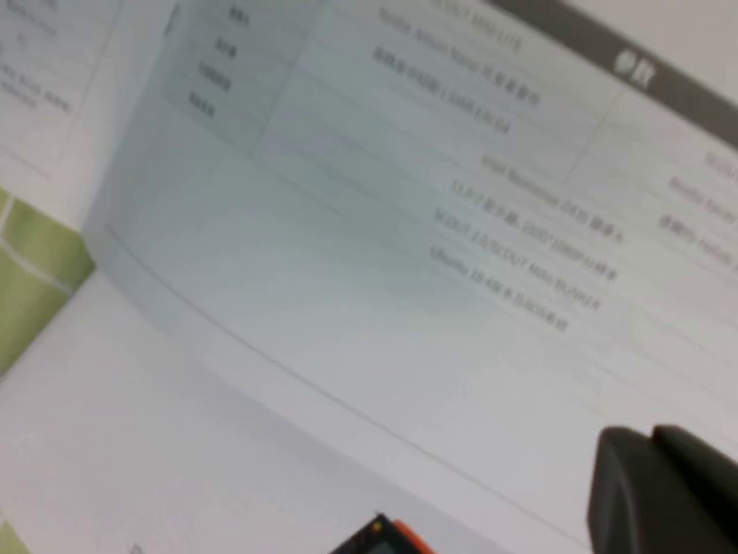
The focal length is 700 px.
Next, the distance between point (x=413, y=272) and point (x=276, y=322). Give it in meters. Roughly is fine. 0.04 meters
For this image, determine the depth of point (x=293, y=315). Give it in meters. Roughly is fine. 0.18 meters
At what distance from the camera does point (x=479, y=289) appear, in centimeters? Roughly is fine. 17 centimeters
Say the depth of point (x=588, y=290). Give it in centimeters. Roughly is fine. 17 centimeters
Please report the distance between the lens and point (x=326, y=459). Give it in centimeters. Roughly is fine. 20 centimeters
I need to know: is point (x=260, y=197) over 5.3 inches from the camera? Yes
